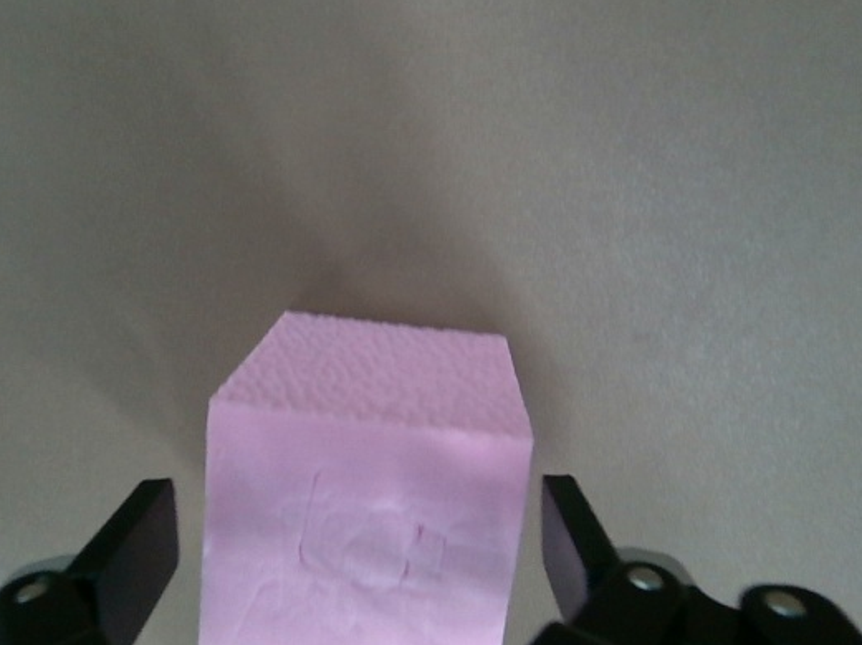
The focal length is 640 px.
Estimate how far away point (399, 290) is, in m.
0.171
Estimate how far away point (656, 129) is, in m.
0.161
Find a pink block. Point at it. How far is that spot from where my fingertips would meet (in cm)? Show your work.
Where the fingertips would meet: at (358, 490), depth ≈ 16.4 cm
Pink block: at (369, 445), depth ≈ 11.4 cm
Ahead = object depth - fingertip depth = 11.4 - 16.4 = -5.0 cm
Right of the fingertips ≈ 0.5 cm
Down from the fingertips ≈ -2.6 cm
Total distance = √(ahead² + right² + down²) = √((-5.0)² + 0.5² + (-2.6)²) = 5.7 cm
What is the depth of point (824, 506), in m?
0.176
